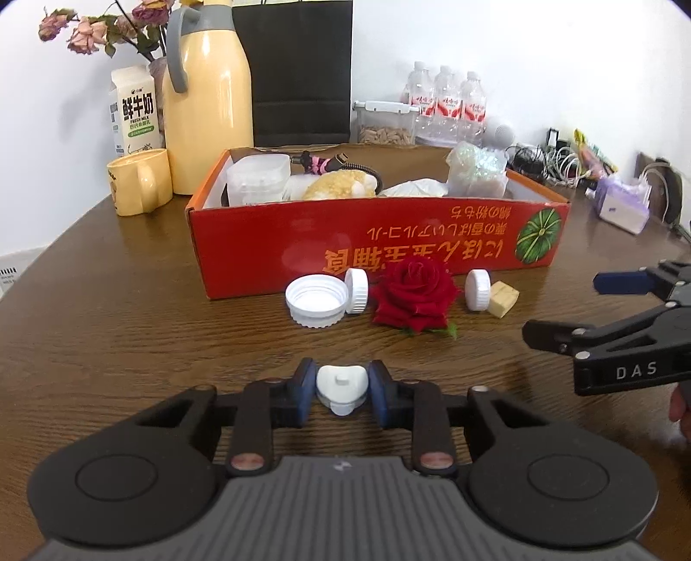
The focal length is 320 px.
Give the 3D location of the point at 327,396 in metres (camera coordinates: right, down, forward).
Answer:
(-0.007, 0.048, 0.138)

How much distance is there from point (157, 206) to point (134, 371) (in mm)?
311

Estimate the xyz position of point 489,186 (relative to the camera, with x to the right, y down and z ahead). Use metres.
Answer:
(0.138, -0.097, 0.274)

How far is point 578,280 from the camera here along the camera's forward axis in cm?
26.5

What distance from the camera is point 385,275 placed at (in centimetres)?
20.8

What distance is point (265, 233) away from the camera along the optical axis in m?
0.200

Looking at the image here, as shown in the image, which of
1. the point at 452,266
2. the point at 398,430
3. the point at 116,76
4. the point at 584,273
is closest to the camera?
the point at 398,430

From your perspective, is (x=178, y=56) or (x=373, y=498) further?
(x=178, y=56)

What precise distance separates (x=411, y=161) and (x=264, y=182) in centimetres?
27.2

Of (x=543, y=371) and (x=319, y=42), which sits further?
(x=319, y=42)

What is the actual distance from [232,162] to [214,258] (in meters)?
0.220

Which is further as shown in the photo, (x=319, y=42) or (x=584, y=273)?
(x=319, y=42)

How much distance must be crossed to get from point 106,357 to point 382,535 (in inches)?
8.25

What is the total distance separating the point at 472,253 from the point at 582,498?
9.07 inches

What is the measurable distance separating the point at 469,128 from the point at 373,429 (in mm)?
676

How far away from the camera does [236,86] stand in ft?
1.220

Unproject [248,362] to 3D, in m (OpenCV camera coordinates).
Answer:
(-0.055, 0.043, 0.179)

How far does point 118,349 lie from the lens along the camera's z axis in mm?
177

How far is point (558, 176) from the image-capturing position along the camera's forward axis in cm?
64.6

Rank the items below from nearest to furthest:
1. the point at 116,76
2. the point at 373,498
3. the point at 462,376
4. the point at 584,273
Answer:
the point at 373,498 < the point at 462,376 < the point at 584,273 < the point at 116,76

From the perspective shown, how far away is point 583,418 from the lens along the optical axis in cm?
14.1

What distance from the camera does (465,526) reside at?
0.132 feet

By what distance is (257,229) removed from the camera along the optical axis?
0.647 feet
